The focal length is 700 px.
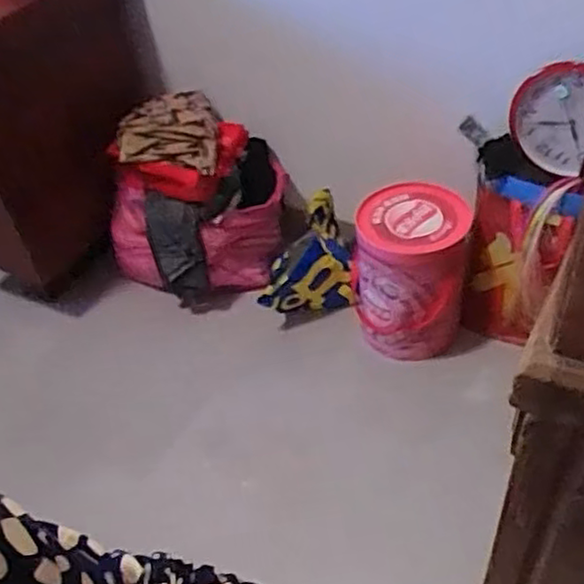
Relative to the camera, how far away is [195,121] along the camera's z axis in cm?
175.3

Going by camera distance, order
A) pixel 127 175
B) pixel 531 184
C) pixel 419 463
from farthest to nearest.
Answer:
pixel 127 175 > pixel 419 463 > pixel 531 184

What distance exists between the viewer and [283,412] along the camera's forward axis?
74.87 inches

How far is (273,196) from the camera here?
1814 millimetres

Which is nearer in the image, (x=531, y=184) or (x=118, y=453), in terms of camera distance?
(x=531, y=184)

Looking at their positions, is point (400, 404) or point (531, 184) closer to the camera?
point (531, 184)

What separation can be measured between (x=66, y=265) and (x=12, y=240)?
209mm

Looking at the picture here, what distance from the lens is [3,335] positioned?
210.7 centimetres

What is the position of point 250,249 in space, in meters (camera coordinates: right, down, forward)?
(-0.108, -0.110, 1.877)

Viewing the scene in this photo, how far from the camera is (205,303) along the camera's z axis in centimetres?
191.8

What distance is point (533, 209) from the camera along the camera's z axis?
1473 mm

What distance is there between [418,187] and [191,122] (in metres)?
0.57

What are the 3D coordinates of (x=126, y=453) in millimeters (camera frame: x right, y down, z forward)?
(-470, 459, 1982)

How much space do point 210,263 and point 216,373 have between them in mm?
320

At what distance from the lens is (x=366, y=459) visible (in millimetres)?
1787

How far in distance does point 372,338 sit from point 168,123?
0.72 m

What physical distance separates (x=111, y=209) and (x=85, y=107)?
10.64 inches

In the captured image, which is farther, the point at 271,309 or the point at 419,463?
the point at 271,309

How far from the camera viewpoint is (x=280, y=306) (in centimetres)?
180.2

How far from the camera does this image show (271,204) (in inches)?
71.94

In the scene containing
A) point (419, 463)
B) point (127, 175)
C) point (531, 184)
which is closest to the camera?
point (531, 184)

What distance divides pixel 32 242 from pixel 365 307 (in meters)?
0.98

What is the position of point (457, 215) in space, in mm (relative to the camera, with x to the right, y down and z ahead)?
(376, -173, 1576)
